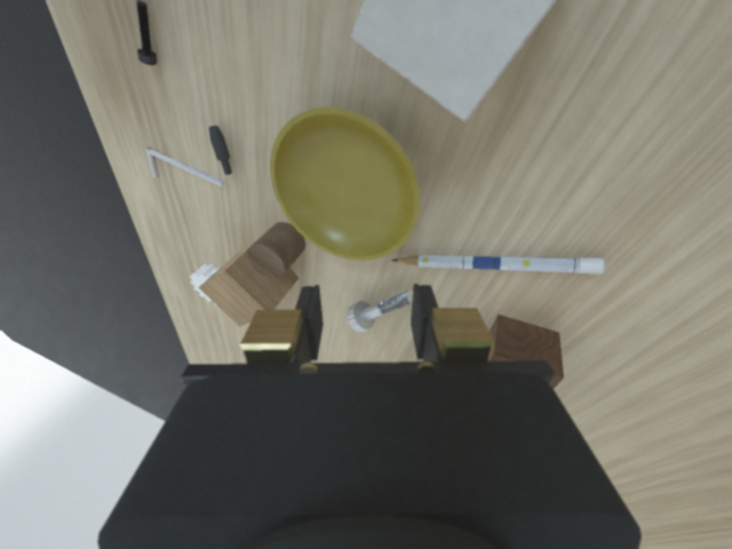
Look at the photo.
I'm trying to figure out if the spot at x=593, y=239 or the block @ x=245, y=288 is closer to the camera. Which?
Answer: The spot at x=593, y=239.
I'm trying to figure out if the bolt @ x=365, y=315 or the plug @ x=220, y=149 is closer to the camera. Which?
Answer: The plug.
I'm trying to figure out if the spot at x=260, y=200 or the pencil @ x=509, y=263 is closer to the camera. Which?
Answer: The pencil @ x=509, y=263.
